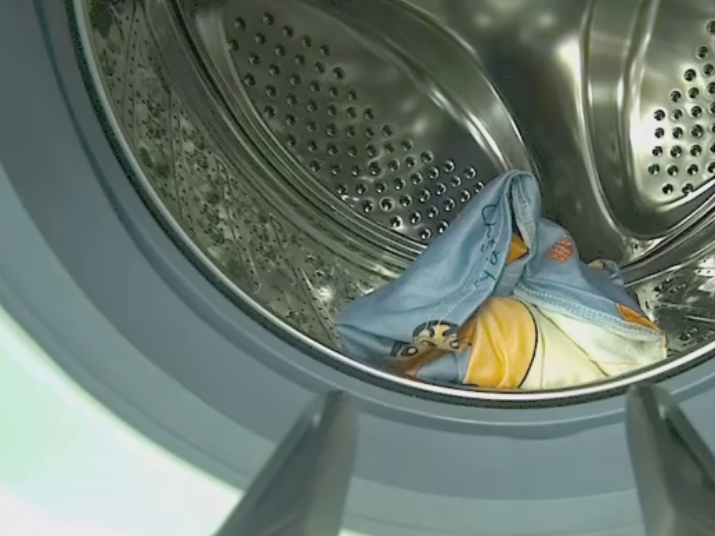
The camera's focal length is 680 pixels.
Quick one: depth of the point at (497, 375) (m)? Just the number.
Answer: 0.315
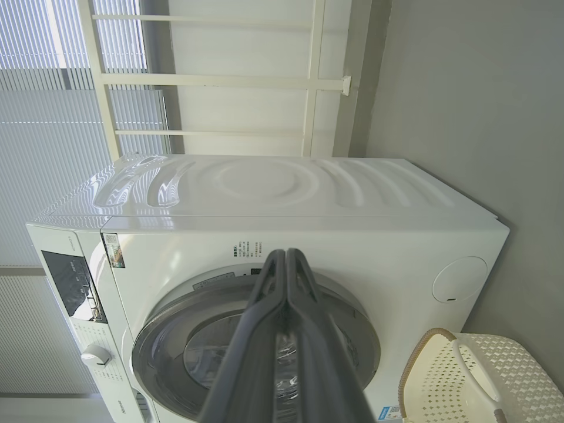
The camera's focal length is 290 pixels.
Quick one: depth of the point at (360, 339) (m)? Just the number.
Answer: 0.487
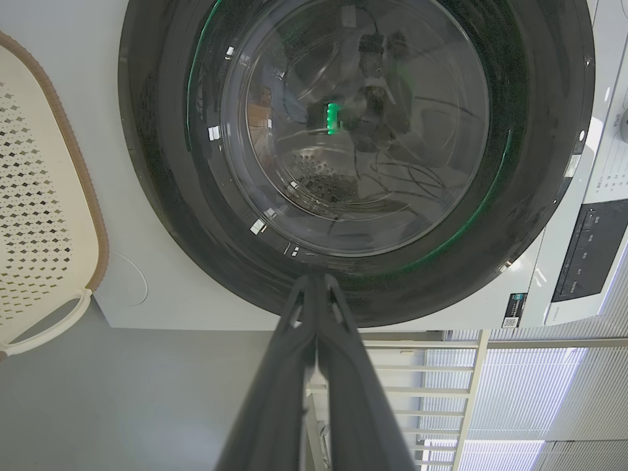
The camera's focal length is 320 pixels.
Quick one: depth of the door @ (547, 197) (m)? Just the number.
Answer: 0.302
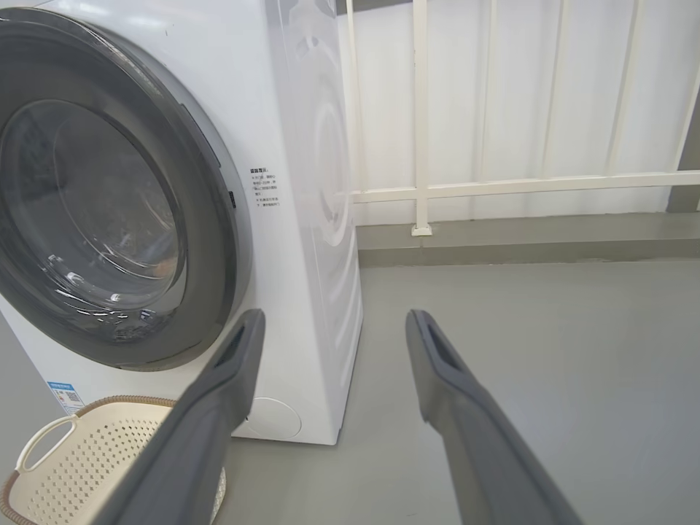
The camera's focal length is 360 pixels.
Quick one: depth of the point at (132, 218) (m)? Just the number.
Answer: 0.493
